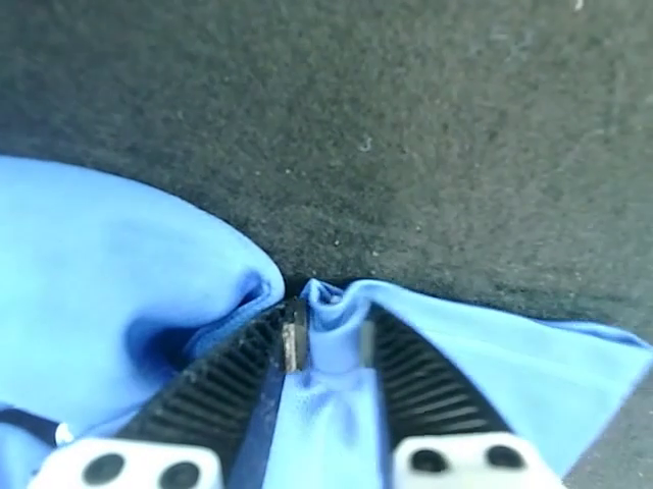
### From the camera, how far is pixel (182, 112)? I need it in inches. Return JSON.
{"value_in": 4.0}

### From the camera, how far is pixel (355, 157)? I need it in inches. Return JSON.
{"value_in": 4.2}

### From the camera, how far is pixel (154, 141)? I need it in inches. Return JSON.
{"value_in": 4.2}

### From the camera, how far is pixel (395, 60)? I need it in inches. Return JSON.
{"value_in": 3.7}

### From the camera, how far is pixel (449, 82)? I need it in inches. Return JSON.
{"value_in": 3.8}

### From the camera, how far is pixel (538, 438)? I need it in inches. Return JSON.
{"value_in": 5.6}

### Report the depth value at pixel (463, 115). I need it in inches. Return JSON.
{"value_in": 3.9}

